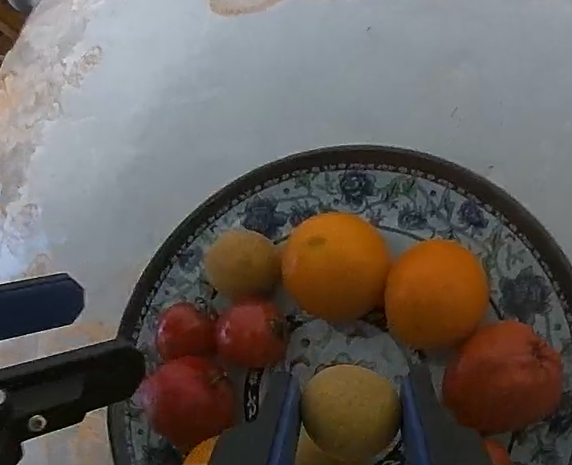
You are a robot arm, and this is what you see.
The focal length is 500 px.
- For this image, determine the depth of the spot at (214, 58). Use a full sentence.
- Judging by eye, the spot at (214, 58) is 265 mm from the camera.
- depth from camera for the spot at (22, 103)
Use a full sentence.
- The distance from the camera to the spot at (22, 103) comes out to 347 mm.
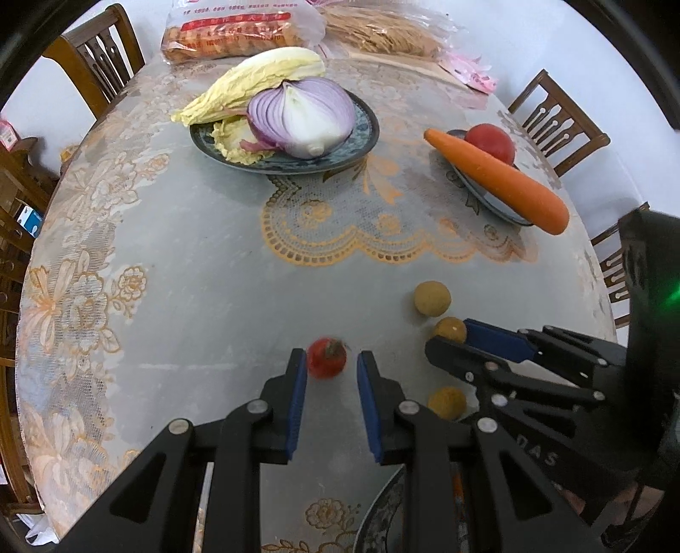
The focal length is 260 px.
- For this image, determine the depth of the spot at (402, 237). Use a full sentence.
- Judging by eye, the spot at (402, 237) is 194 mm from the camera.
- depth from camera for the spot at (111, 320)
Use a full sentence.
- The distance from the camera to the spot at (111, 320) comes out to 131 mm.
